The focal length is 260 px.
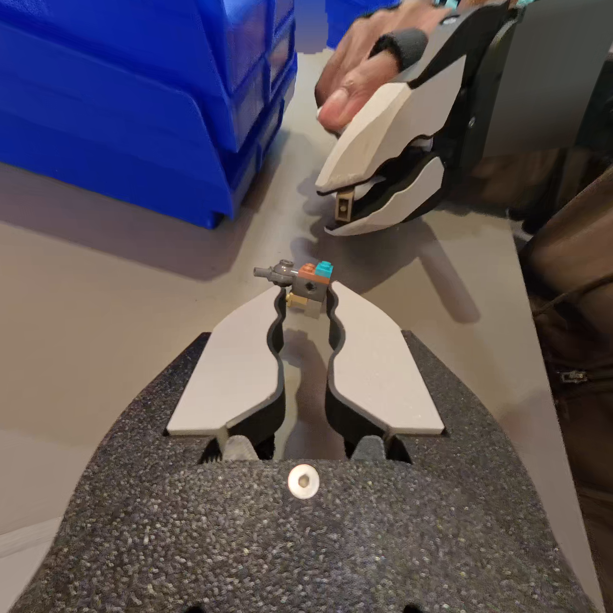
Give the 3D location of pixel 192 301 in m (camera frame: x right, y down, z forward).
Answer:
(-0.080, -0.003, 0.180)

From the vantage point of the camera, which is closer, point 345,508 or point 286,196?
point 345,508

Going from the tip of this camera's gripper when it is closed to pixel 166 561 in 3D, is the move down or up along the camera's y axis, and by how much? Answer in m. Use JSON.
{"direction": "down", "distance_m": 0.049}

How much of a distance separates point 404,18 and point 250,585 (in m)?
0.246

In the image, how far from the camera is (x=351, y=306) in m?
0.107

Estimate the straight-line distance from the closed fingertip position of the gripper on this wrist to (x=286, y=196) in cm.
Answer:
14.4

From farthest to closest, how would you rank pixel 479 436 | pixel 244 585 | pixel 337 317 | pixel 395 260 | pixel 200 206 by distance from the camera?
1. pixel 395 260
2. pixel 200 206
3. pixel 337 317
4. pixel 479 436
5. pixel 244 585

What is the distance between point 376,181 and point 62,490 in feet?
0.797

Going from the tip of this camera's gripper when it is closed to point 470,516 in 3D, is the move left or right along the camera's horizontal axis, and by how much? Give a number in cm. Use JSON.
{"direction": "right", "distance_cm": 2.9}

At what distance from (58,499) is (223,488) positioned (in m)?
0.136

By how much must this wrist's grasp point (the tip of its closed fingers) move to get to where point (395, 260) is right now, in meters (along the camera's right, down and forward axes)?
(0.085, -0.035, 0.102)

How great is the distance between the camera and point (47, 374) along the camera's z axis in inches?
5.56

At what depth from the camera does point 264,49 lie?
145 millimetres

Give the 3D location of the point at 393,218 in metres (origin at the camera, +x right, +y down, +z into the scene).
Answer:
(0.053, -0.054, 0.156)

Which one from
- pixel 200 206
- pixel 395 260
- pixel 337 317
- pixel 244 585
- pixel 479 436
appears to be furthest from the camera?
pixel 395 260

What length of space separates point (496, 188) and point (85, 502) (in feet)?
1.333

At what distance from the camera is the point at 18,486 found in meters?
0.119

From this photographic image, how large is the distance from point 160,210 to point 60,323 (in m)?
0.102

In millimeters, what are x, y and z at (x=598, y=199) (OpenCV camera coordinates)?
(260, -95, 229)

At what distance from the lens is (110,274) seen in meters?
0.175

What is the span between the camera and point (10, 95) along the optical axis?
13.8cm

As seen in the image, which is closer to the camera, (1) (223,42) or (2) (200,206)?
(1) (223,42)

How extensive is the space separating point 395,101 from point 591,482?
0.912 feet

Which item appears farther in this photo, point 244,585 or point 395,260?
point 395,260

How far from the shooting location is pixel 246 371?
78 millimetres

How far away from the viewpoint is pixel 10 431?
0.127 m

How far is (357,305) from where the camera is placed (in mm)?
108
